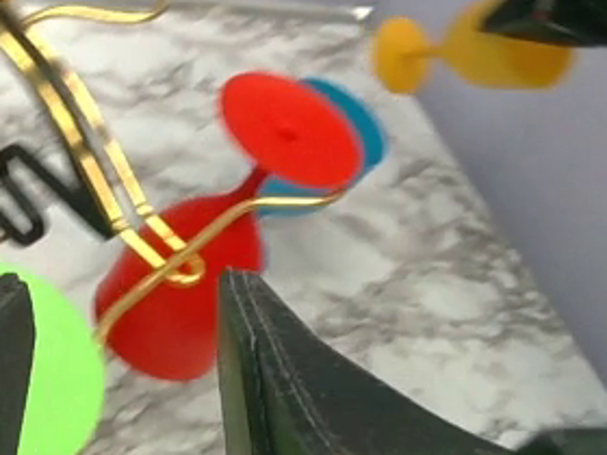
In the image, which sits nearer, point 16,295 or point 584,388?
point 16,295

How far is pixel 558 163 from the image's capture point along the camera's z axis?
0.964 meters

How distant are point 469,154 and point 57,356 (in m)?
0.813

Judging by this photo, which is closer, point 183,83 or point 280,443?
point 280,443

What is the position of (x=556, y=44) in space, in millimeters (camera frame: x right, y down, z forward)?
(187, -139, 671)

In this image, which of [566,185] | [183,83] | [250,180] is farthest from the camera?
[566,185]

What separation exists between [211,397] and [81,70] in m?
0.322

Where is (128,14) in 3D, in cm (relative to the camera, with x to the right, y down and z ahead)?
(-16.5, -20.2, 78.2)

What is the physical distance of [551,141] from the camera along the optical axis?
3.175 ft

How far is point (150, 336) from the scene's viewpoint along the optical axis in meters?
0.459

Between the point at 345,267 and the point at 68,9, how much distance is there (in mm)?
338

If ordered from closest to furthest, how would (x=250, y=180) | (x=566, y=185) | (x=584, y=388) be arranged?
(x=250, y=180), (x=584, y=388), (x=566, y=185)

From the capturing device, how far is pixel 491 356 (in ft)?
2.749

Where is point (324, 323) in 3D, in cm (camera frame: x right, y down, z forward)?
(1.5, 8.1, 73.9)

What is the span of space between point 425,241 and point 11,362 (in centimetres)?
78.2

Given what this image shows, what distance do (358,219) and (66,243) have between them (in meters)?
0.317

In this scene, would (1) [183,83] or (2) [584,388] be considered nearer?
(1) [183,83]

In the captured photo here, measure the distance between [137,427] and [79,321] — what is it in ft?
1.086

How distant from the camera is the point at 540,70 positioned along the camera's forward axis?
703 millimetres

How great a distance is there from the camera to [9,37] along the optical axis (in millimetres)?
310

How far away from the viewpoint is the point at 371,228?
0.848 metres

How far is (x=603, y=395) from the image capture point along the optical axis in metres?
0.900

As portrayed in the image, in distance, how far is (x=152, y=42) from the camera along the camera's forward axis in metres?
0.830
